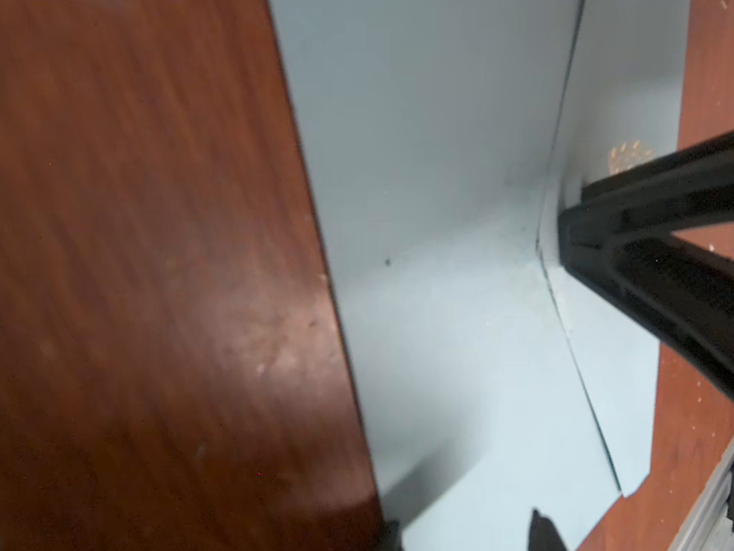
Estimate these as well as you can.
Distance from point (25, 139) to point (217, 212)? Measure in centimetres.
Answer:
Straight line: 1.9 cm.
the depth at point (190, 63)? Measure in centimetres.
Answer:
Around 6.1 cm.
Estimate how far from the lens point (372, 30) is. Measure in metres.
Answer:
It's 0.071 m away.
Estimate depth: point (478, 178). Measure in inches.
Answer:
I'd say 3.5 in.
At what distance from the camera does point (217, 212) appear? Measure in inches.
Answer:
It's 2.6 in away.
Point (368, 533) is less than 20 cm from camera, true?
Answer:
yes
